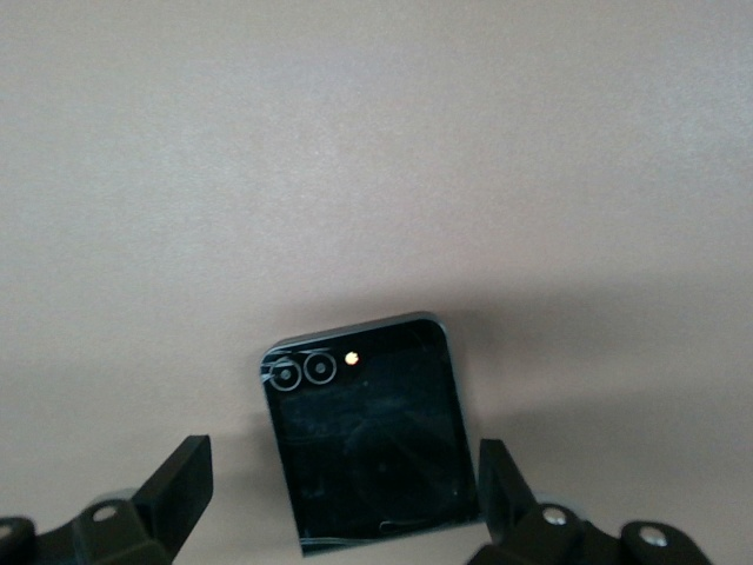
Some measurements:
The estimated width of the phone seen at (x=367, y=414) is 0.07 m.
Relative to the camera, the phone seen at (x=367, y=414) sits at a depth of 0.17 m.
